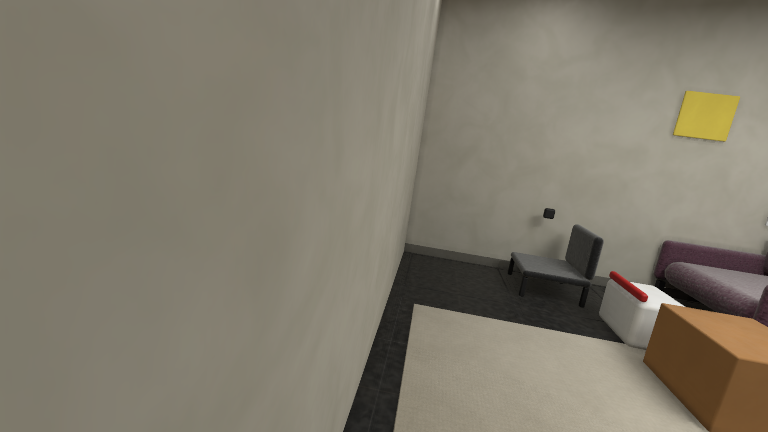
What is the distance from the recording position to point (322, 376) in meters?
0.932

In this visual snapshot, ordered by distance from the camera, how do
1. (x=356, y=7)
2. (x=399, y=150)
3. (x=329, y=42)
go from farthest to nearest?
(x=399, y=150) > (x=356, y=7) > (x=329, y=42)

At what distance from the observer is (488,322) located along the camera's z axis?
2.570 metres

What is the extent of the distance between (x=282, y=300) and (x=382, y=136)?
2.701ft

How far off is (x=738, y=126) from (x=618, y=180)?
3.516 feet

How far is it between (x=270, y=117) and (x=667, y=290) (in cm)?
446.9

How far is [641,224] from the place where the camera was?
11.762ft

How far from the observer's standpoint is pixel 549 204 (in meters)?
3.678

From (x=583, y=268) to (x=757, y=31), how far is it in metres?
2.545

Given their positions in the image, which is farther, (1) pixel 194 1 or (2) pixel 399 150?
(2) pixel 399 150

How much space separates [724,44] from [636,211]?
1593mm

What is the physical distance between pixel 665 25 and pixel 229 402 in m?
4.329

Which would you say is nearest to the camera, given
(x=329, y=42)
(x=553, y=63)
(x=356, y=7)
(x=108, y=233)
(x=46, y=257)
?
(x=46, y=257)

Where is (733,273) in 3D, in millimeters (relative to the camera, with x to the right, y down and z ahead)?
(3093, 509, 3230)

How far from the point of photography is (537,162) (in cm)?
361.9

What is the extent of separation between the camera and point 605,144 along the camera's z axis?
3497 mm

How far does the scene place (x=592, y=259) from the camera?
3.018 meters

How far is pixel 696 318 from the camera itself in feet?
6.778

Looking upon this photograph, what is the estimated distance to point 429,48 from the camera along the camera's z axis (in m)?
2.840

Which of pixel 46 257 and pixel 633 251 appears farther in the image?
pixel 633 251

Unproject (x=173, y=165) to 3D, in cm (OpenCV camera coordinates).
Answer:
(-16.3, -3.9, 28.2)

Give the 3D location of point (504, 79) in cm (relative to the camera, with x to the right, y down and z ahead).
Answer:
(116.2, -131.7, 352.0)
